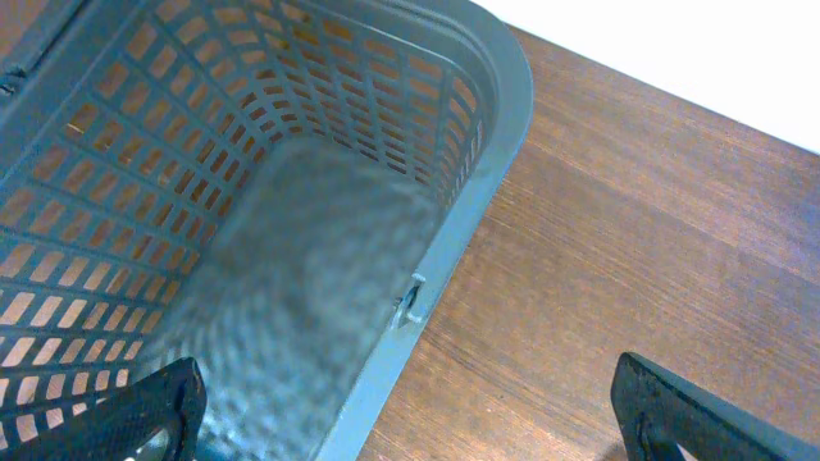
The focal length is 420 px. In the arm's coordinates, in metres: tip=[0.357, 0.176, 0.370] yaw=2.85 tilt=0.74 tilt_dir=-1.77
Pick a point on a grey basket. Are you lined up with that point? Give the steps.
Grey basket: at (335, 110)
Spot straight below the gripper: (437, 356)
Gap right in the image ≈ -0.098 m
Gap up in the image ≈ 0.238 m
Image right, in the arm's axes = (cos(yaw), sin(yaw)) = (cos(2.85), sin(2.85)) = (-0.958, 0.287)
Image up, in the arm's axes = (-sin(yaw), cos(yaw)) = (-0.287, -0.958)
Move = gap right · image right + gap up · image up = -0.098 · (-0.958, 0.287) + 0.238 · (-0.287, -0.958) = (0.026, -0.256) m
New position = tip + move = (0.357, 0.176) + (0.026, -0.256) = (0.383, -0.080) m
Distance to move = √(0.026² + (-0.256)²) = 0.257 m
Lined up (within 0.02 m)? 0.257 ≥ 0.02, so no
